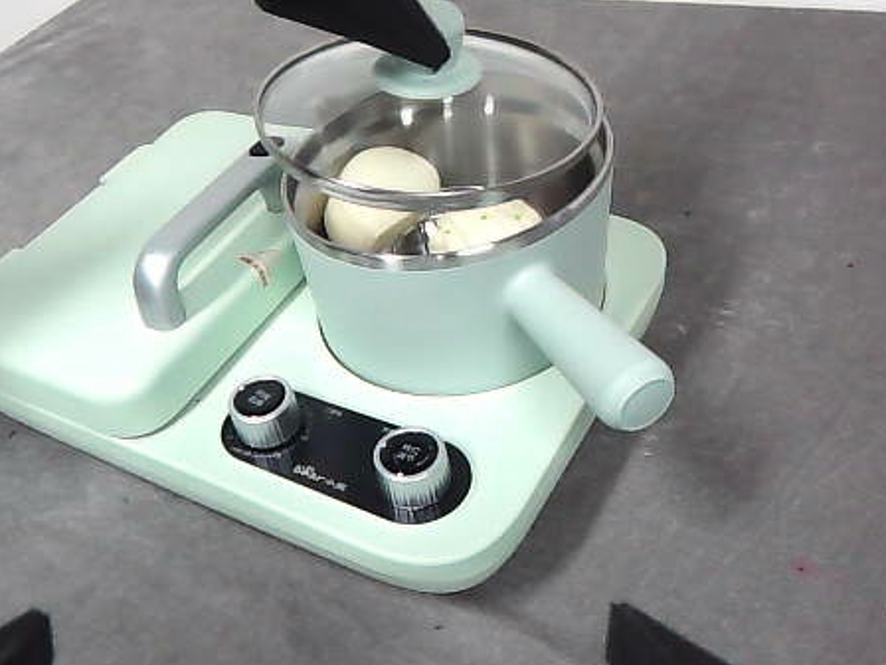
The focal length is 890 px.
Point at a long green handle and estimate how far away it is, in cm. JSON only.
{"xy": [610, 367], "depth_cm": 35.0}
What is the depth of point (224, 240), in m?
0.489
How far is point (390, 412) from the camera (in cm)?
43.9
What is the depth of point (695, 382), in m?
0.484
